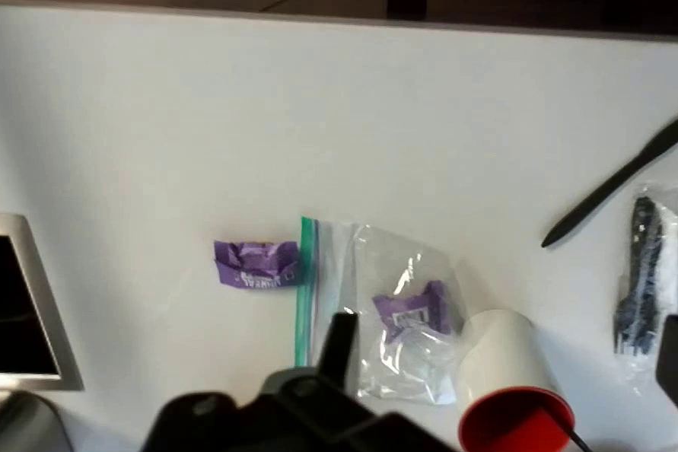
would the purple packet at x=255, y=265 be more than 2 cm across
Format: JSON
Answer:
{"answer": true}
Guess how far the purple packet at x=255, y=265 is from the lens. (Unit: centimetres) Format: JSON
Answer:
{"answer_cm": 47.1}
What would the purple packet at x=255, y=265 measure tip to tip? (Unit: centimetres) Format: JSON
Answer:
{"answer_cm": 6.9}
